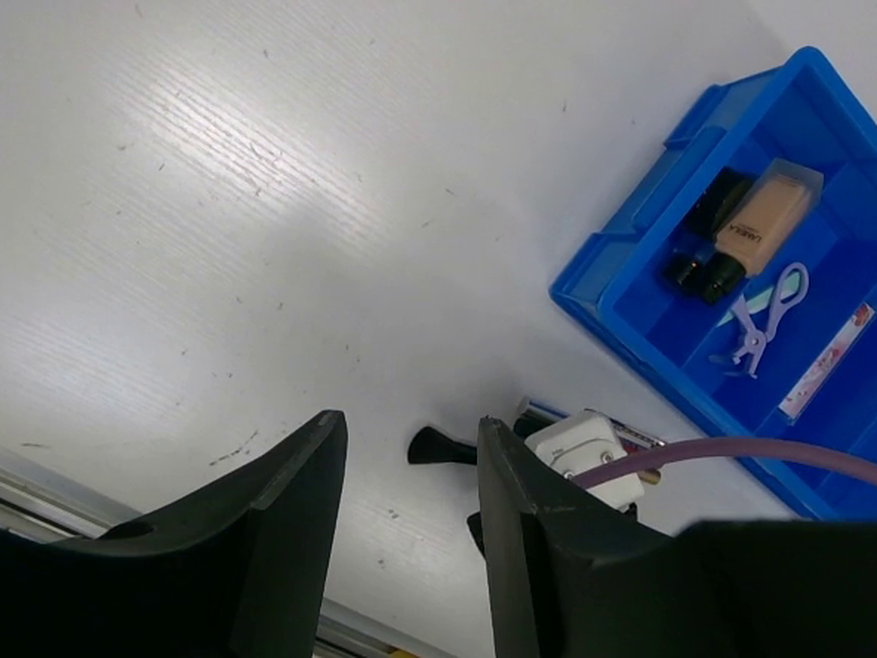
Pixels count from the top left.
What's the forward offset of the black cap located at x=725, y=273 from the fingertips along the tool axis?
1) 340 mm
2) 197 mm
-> 2
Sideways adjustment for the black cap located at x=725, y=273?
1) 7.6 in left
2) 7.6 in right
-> 2
